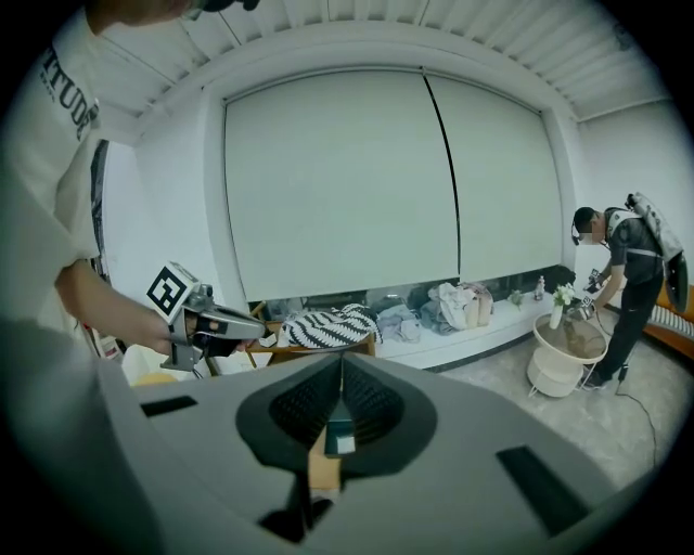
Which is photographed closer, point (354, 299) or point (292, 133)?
point (292, 133)

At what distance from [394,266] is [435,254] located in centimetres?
32.8

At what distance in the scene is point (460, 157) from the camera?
94.5 cm

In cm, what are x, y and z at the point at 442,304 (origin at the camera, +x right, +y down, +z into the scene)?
(72.7, 22.0, 111.3)

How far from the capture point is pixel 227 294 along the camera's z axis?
1.049 metres

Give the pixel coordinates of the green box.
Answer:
[339,437]

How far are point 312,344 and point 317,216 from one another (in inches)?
31.95

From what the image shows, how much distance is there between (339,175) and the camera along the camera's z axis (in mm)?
1014

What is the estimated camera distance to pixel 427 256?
1.126 m

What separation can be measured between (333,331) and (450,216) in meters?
1.126

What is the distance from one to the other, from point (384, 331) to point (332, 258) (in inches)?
25.97

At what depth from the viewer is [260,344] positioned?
78.8 centimetres

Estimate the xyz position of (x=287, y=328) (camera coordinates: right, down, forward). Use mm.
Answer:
(-308, 291, 829)

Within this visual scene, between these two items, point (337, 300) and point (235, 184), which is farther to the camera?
point (337, 300)

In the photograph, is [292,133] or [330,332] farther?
[292,133]

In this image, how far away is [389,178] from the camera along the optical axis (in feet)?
3.314

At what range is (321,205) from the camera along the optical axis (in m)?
1.065

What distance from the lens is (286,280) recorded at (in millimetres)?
1193
